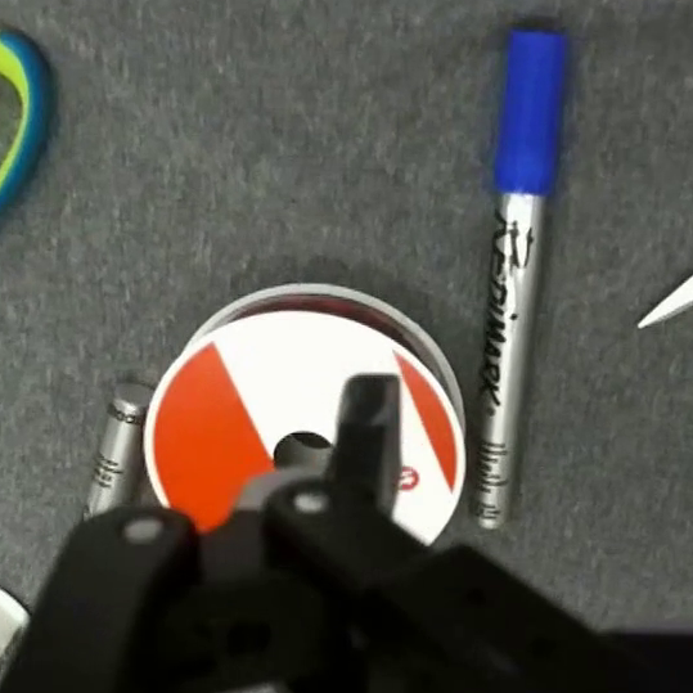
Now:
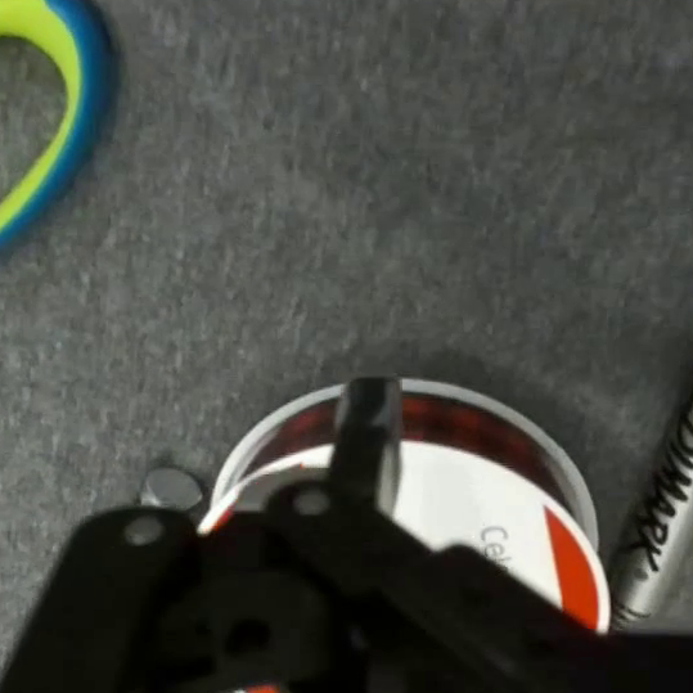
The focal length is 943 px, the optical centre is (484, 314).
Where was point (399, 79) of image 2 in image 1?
[242, 61]
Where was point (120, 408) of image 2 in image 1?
[91, 339]
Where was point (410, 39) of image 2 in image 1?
[245, 32]
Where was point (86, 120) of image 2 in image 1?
[38, 121]
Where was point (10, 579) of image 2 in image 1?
[29, 498]
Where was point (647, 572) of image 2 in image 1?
[494, 408]
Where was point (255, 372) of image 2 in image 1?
[183, 296]
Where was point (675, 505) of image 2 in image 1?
[500, 347]
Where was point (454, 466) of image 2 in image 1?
[321, 329]
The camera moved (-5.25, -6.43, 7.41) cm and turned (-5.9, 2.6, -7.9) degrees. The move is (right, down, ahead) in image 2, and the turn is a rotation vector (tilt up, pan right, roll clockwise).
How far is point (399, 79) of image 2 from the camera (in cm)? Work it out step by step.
Same point in image 1: (242, 61)
Lens distortion: small
Without the rotation = (242, 61) rotated by (5.9, -2.6, 7.9) degrees = (232, -86)
Disparity in x = 232 - 399 = -167 px
Pixels from centre = 232 - 484 = -252 px
Depth = (focal length * move right - pixels from centre * move ahead) / disparity = (943 * (-5.25) - (-252) * 7.41) / (-167) = (-4950.75 - (-1867.32)) / (-167) = -3083.43 / (-167) = 18.5 cm
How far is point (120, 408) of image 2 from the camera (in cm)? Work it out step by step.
Same point in image 1: (91, 339)
Lens distortion: small
Without the rotation = (91, 339) rotated by (5.9, -2.6, 7.9) degrees = (45, 183)
Disparity in y = 183 - 408 = -225 px
Pixels from centre = 183 - 314 = -131 px
Depth = (focal length * move down - pixels from centre * move ahead) / disparity = (943 * (-6.43) - (-131) * 7.41) / (-225) = (-6063.49 - (-970.71)) / (-225) = -5092.78 / (-225) = 22.6 cm
